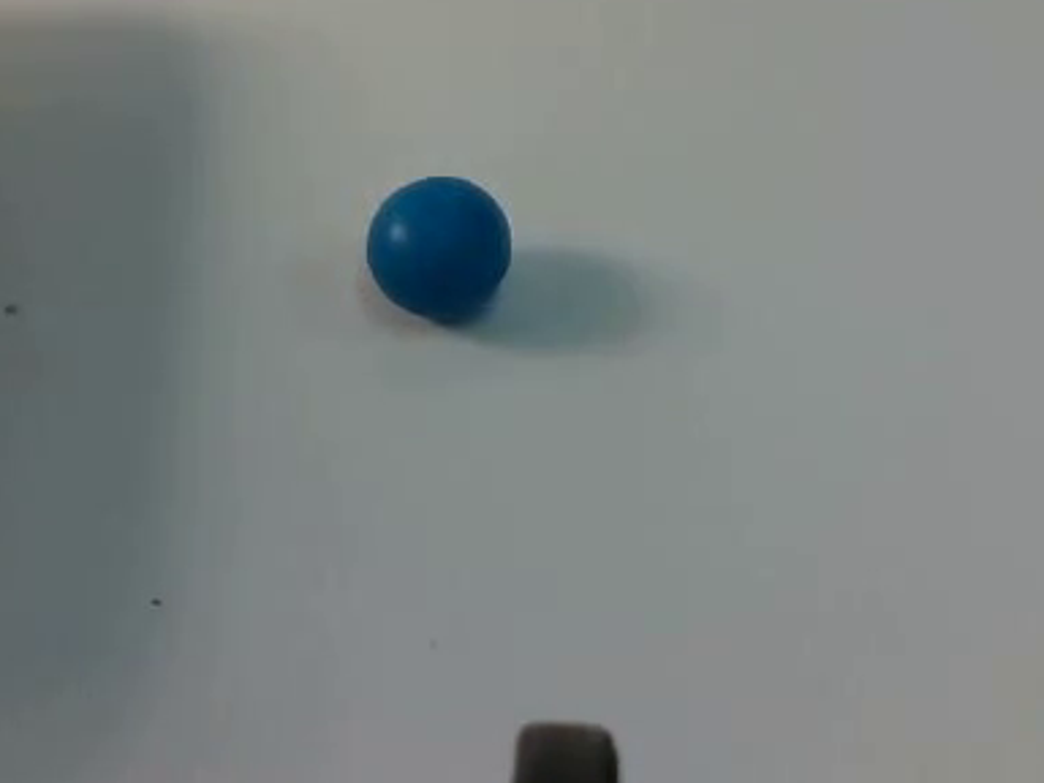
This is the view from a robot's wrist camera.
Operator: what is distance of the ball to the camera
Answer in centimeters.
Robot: Close to 49.0 cm.
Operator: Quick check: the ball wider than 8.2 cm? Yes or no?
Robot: no
